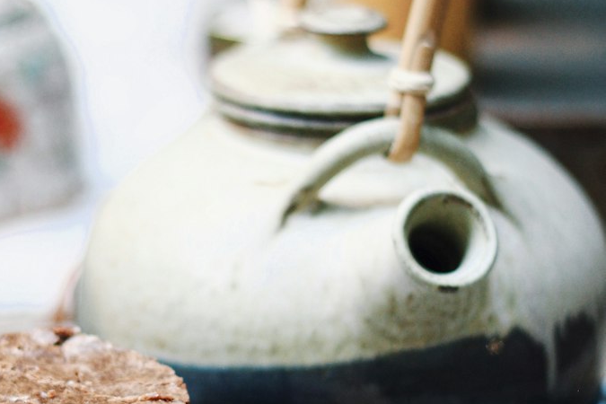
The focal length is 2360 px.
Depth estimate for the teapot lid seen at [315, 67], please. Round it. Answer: 61 centimeters.
